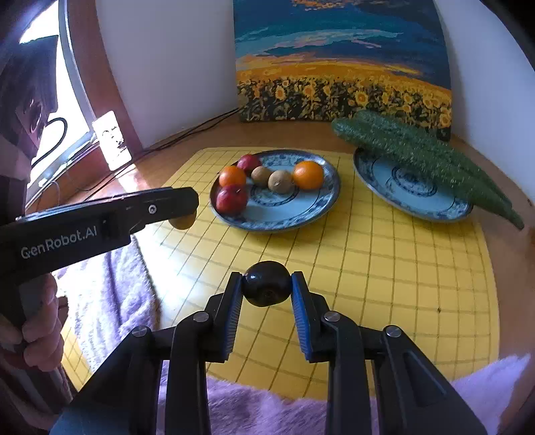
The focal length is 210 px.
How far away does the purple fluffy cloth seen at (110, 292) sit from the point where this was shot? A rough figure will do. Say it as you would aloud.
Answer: Sixteen centimetres
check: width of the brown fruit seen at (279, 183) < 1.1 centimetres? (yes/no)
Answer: No
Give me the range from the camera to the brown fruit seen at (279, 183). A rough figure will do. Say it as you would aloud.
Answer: Twenty-two centimetres
